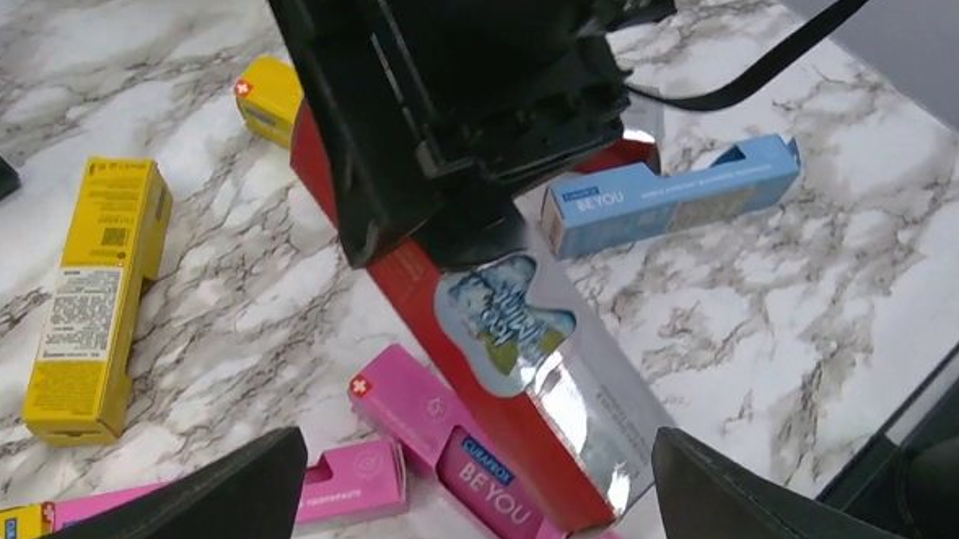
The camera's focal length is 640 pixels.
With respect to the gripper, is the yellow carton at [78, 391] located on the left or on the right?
left
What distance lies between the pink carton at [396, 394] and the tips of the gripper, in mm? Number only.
182
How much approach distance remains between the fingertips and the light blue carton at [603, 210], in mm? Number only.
228
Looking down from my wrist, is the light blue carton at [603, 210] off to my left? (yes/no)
no
